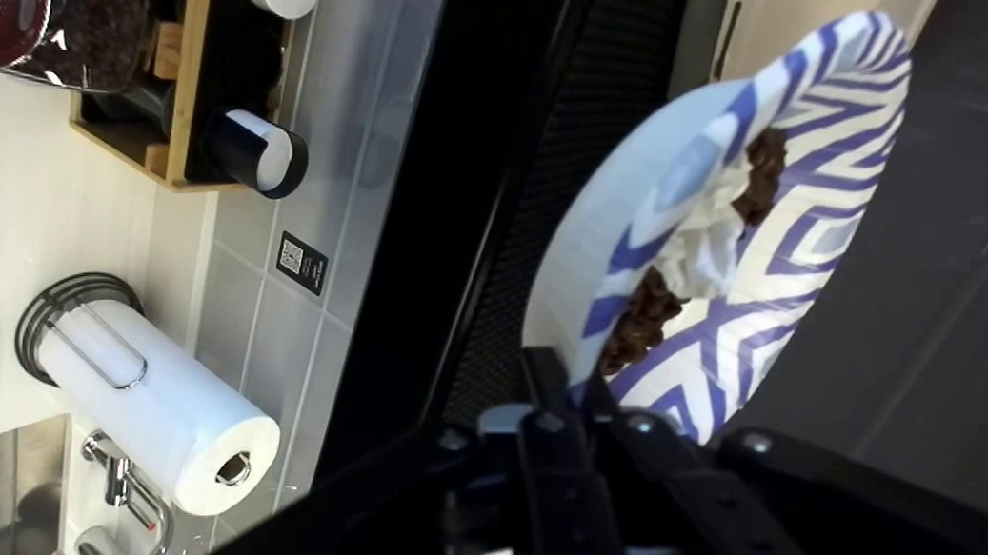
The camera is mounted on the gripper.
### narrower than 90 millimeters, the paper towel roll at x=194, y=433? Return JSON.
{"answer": false}

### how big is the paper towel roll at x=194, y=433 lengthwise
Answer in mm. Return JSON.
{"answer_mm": 316}

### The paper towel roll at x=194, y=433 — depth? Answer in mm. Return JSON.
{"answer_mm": 740}

